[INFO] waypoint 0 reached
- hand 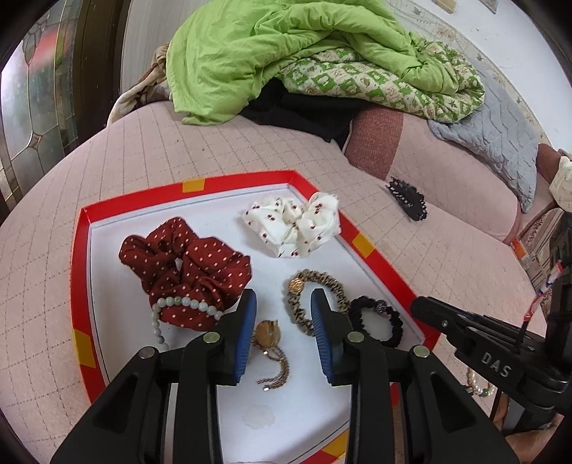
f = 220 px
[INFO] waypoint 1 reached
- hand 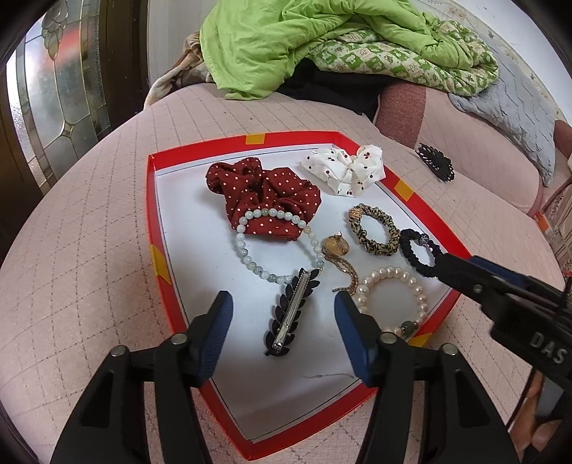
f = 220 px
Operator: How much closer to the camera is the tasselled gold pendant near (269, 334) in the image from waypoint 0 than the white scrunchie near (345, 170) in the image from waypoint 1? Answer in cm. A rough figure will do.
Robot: 6 cm
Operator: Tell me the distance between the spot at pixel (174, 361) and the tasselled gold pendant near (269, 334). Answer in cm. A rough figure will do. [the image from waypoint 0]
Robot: about 9 cm
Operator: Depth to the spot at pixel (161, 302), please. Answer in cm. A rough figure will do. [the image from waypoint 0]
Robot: about 12 cm
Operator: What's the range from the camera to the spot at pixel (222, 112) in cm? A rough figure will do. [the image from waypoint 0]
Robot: about 36 cm
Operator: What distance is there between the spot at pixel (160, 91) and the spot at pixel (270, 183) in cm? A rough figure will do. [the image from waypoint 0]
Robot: about 42 cm
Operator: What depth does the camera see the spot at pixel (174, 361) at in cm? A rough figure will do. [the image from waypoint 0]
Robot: about 6 cm
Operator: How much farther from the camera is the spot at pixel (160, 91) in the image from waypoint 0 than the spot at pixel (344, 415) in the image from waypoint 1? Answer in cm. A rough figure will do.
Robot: 30 cm
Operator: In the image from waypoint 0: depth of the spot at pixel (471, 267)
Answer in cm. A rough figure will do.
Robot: about 32 cm
